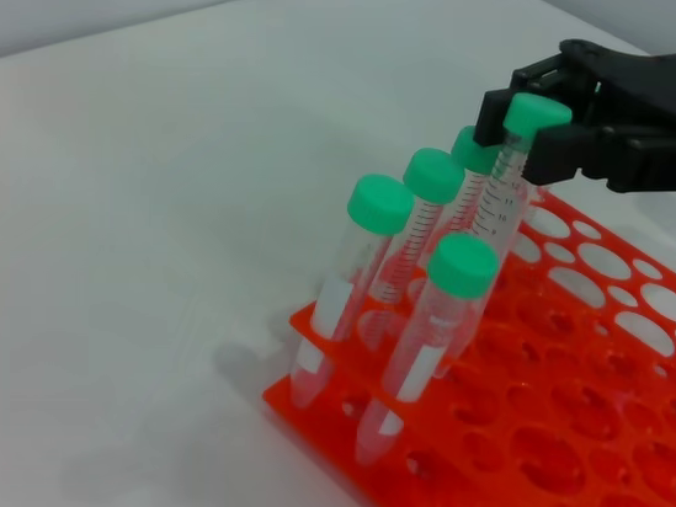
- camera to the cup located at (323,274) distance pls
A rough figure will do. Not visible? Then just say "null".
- null
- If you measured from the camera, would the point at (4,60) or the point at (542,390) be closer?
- The point at (542,390) is in front.
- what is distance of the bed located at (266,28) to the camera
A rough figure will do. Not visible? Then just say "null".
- null
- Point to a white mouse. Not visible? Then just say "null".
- null
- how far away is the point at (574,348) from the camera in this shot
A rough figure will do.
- 34 cm from the camera.
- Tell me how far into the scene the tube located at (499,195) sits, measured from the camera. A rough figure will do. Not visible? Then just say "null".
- Around 29 cm.
